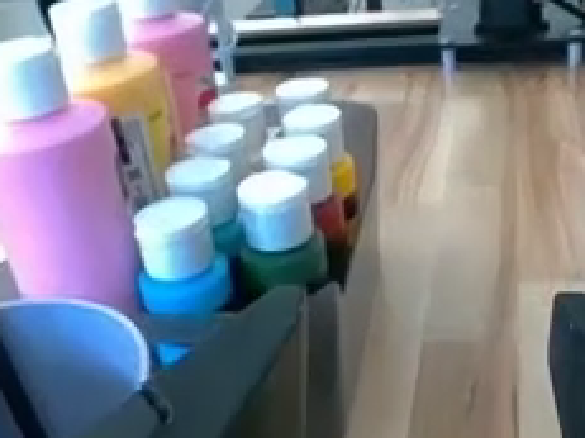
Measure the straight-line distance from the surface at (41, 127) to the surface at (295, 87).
5.8 in

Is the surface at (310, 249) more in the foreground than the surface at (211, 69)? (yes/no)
Yes

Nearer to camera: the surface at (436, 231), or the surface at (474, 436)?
The surface at (474, 436)

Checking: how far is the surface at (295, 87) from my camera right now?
16.0 in

